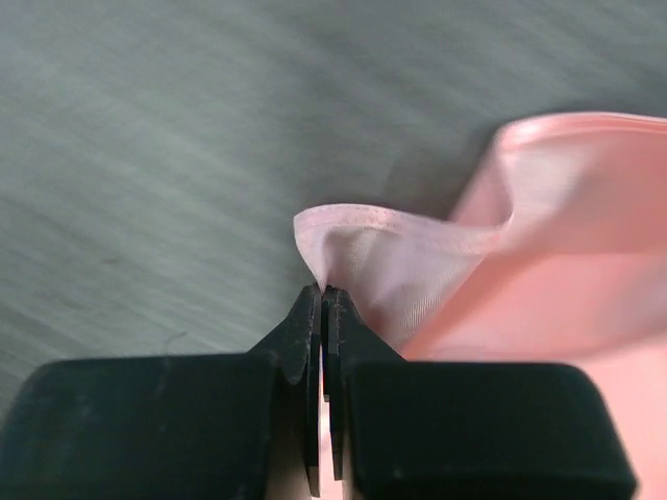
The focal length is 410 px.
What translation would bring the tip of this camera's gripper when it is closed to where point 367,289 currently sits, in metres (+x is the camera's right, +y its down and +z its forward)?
(0.015, -0.003, 0.001)

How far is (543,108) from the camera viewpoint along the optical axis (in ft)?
0.448

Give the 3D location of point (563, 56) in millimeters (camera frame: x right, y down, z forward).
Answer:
(75, -63, 132)

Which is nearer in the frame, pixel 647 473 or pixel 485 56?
pixel 485 56

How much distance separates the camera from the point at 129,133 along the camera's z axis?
0.470 feet

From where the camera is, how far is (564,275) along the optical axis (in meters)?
0.150

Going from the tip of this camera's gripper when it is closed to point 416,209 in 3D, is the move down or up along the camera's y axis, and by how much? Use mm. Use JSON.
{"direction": "up", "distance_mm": 32}

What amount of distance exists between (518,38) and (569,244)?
7.3 centimetres

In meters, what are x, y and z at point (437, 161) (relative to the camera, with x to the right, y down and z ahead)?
(0.036, -0.031, 0.143)

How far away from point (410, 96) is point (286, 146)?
0.046m

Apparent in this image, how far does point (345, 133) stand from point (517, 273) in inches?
3.19

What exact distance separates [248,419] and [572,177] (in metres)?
0.142

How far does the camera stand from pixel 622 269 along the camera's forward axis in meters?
0.148

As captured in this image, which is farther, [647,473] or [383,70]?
[647,473]

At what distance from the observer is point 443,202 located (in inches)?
5.78

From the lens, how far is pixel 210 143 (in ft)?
0.471

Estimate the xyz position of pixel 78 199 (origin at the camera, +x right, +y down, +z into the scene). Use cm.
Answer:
(-9.6, -1.9, 15.1)

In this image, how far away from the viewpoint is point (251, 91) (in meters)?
0.138

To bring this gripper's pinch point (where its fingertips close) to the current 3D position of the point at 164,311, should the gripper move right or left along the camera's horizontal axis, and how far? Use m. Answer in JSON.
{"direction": "left", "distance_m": 0.066}

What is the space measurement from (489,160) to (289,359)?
101 mm

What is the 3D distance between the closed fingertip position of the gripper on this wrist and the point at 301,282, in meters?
0.014

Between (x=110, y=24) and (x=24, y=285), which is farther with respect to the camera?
(x=24, y=285)

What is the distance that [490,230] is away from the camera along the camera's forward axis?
0.465ft

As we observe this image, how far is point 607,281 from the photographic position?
5.89 inches

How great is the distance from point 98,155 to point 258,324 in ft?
0.282
